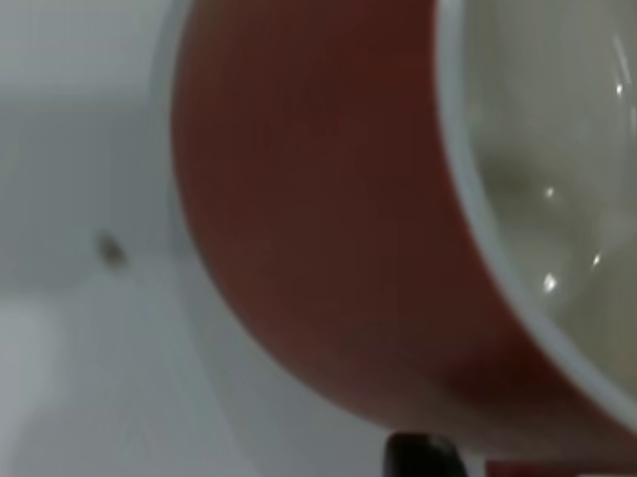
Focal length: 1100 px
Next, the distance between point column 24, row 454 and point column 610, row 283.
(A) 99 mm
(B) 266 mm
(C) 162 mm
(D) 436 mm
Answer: (A)
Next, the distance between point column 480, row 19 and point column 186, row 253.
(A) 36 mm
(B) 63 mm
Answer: (B)
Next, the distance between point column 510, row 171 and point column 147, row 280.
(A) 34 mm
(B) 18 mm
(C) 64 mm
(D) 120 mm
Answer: (C)
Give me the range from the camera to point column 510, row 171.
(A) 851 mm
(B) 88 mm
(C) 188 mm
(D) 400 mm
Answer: (C)
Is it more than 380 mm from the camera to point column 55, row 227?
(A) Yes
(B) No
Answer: (B)
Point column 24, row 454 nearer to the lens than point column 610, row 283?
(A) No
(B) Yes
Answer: (B)
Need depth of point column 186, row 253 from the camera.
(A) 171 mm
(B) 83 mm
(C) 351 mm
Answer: (A)
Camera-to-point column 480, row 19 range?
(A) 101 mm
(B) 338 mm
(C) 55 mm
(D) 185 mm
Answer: (D)
